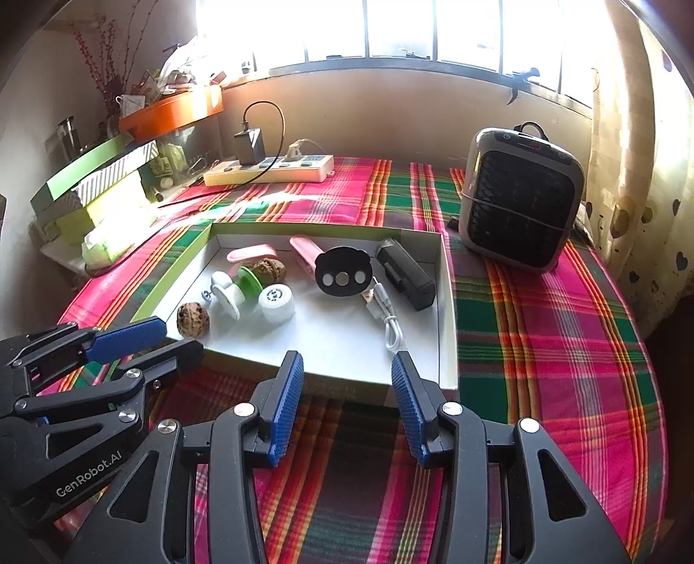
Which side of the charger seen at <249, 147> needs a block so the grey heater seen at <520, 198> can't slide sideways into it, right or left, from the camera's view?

Right

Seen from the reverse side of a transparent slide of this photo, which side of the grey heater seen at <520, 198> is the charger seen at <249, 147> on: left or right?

Right

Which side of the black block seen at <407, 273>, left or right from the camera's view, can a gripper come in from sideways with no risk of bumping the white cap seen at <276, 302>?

Right

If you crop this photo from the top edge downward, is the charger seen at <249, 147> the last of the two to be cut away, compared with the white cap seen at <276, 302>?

No

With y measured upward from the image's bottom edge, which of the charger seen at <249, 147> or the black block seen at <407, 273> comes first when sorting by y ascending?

The black block

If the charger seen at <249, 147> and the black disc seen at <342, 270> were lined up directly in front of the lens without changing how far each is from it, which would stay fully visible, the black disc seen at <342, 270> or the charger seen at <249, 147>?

The black disc

